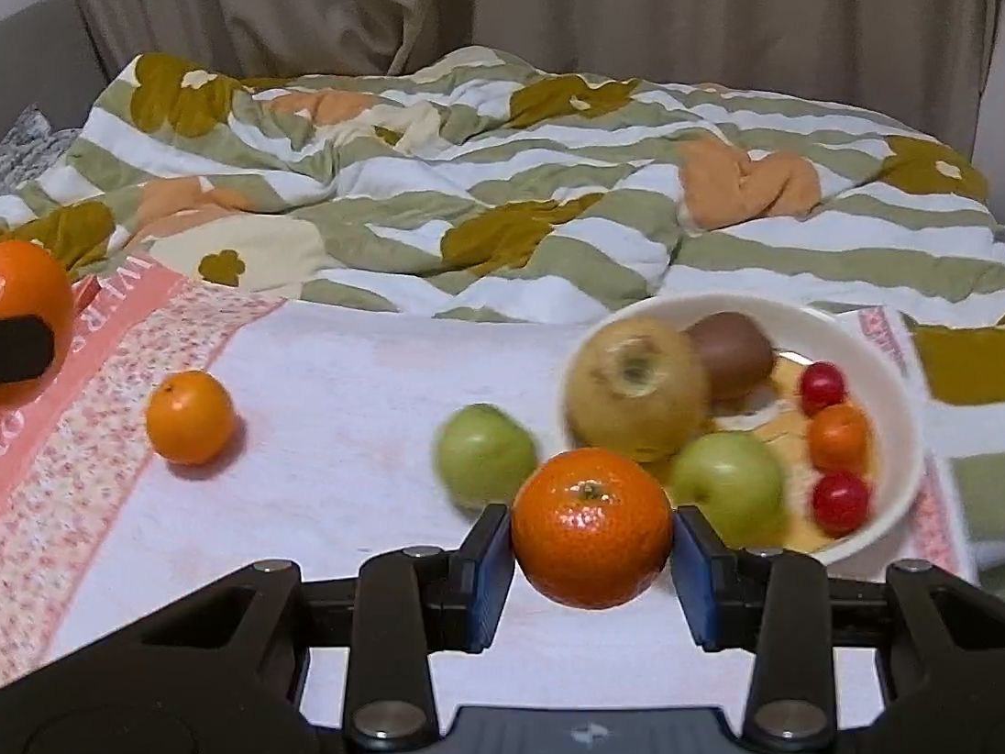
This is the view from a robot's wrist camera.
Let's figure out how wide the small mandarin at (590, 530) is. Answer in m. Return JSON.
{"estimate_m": 0.032}
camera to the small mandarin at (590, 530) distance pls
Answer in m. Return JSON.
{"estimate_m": 0.127}
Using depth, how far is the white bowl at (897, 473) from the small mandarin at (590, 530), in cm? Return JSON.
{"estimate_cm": 25.9}
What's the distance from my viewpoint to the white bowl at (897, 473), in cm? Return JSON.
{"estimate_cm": 32.8}
